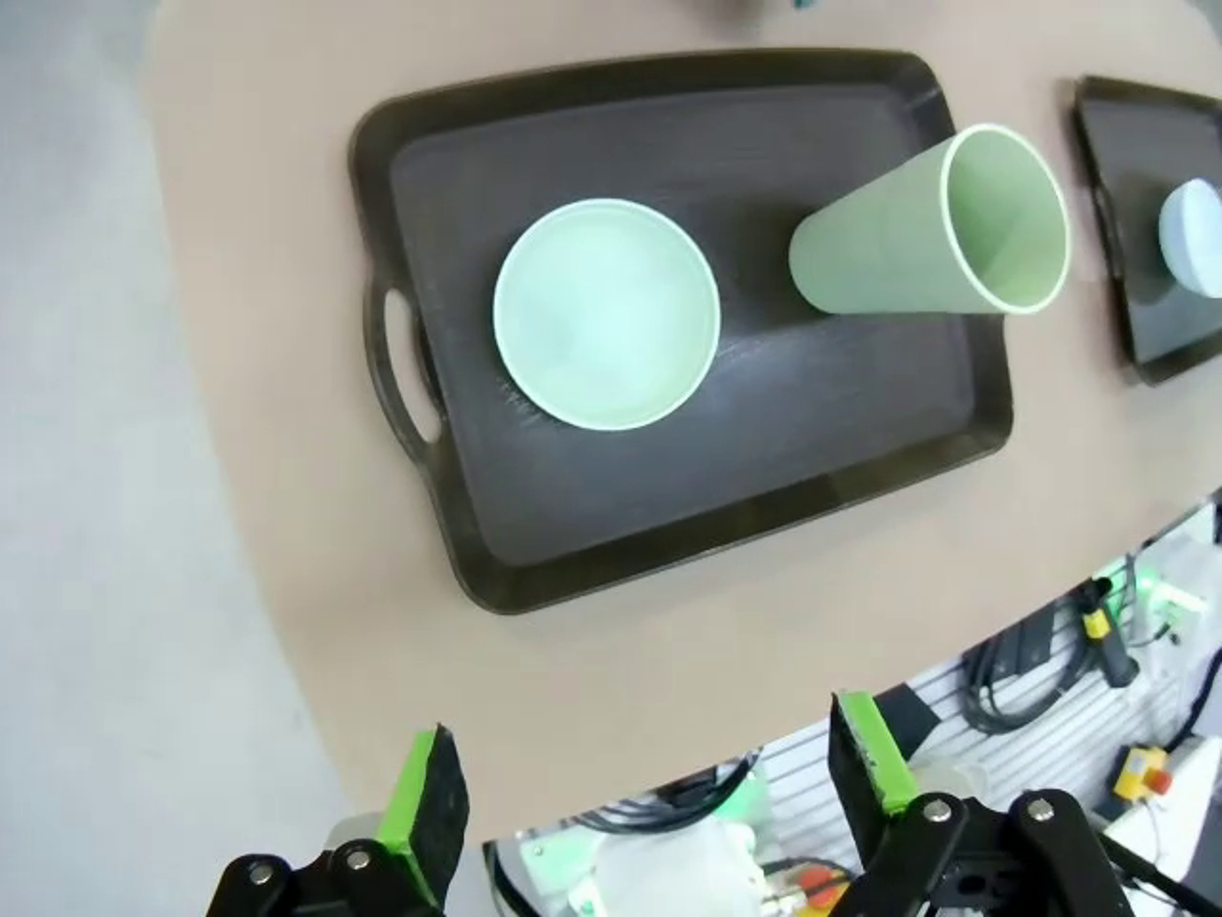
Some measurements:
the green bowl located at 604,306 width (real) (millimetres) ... 118
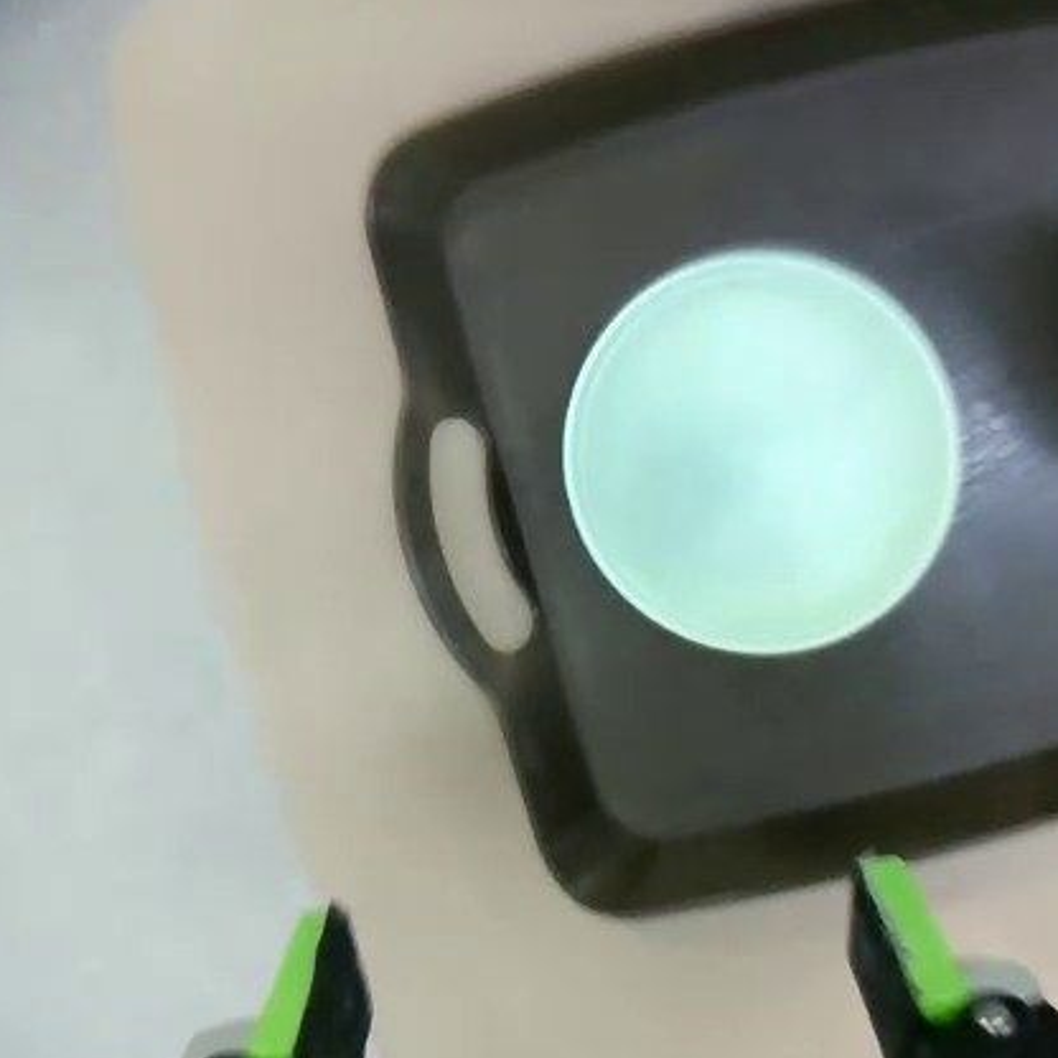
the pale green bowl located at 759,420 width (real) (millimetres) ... 116
